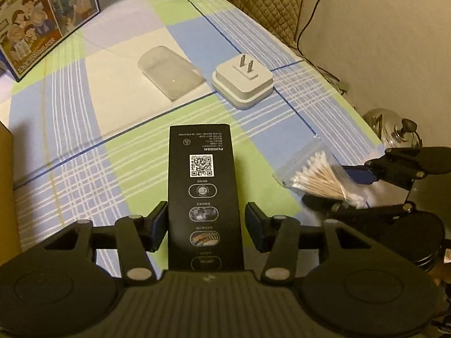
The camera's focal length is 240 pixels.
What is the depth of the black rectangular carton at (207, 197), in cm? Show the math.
Physical span ≈ 4.2 cm
Endpoints: (168, 199), (237, 196)
Apparent span = √((237 − 168)² + (199 − 196)²) = 69 px
Distance from the camera = focal length × physical span ÷ apparent span = 240 × 4.2 ÷ 69 = 14.6 cm
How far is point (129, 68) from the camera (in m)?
0.31
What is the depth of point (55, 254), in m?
0.06
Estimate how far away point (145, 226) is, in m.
0.10
